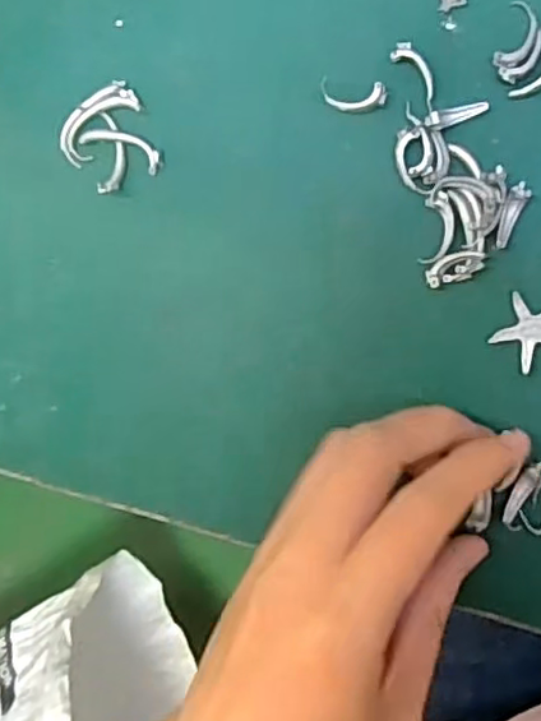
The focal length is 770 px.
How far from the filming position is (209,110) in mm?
257

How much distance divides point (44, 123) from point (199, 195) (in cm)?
6.2

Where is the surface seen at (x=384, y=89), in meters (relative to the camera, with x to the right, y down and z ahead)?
(0.037, -0.087, 0.240)

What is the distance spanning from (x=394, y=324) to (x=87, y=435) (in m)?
0.11

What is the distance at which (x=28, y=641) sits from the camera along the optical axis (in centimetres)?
89.2

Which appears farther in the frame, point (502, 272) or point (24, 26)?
point (24, 26)

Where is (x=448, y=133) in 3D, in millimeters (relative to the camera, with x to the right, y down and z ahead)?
(57, -73, 238)

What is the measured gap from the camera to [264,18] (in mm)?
250

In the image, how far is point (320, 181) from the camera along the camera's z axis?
0.25m

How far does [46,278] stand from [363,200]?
0.11 m

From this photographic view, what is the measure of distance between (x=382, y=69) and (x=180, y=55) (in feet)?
0.23

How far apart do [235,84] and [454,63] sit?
0.07m

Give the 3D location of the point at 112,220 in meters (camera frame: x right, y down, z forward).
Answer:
(-0.054, -0.049, 0.267)

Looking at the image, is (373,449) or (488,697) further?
(488,697)

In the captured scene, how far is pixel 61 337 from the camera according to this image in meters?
0.28

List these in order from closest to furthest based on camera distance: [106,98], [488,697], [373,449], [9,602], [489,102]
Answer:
1. [373,449]
2. [489,102]
3. [106,98]
4. [488,697]
5. [9,602]

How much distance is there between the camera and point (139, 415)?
0.27 m

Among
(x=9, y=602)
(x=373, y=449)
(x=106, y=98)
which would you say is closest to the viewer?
(x=373, y=449)

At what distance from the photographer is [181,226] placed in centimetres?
26.3

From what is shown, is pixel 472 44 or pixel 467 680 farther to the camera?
pixel 467 680

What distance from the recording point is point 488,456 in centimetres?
21.0

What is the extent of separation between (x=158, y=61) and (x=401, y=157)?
3.57 inches

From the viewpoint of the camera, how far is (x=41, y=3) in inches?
10.59
